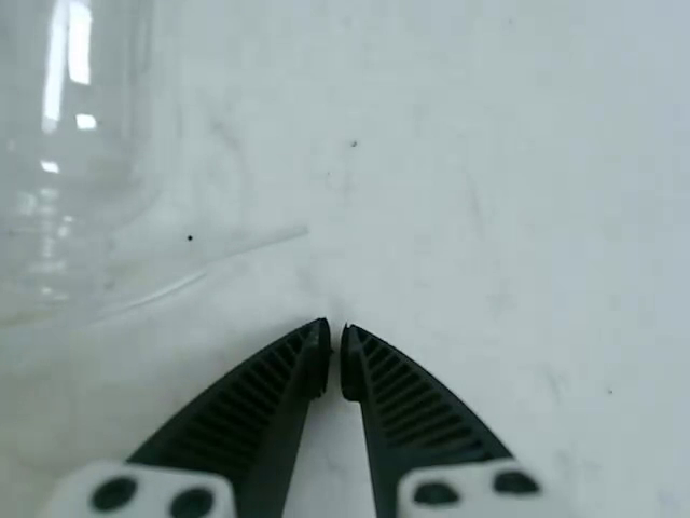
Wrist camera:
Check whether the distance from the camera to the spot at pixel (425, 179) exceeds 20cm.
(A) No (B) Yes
(A)
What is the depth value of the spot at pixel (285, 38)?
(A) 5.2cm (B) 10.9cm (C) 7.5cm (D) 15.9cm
(D)
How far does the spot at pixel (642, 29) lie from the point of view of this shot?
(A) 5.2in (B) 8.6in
(B)
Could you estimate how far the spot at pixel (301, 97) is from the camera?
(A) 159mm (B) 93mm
(A)
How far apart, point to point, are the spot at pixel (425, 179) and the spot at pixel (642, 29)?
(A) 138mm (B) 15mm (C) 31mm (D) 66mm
(A)
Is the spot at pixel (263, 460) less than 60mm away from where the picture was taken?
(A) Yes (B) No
(B)
